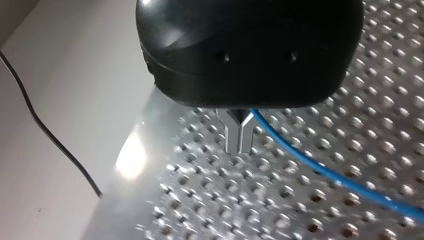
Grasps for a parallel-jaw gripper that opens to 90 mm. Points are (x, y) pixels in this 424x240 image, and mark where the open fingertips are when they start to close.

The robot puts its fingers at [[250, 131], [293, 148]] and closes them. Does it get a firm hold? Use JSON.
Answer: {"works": true}

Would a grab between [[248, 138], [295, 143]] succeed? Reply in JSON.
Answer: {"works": true}

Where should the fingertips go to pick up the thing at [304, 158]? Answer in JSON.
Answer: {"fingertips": [[250, 151], [299, 135]]}

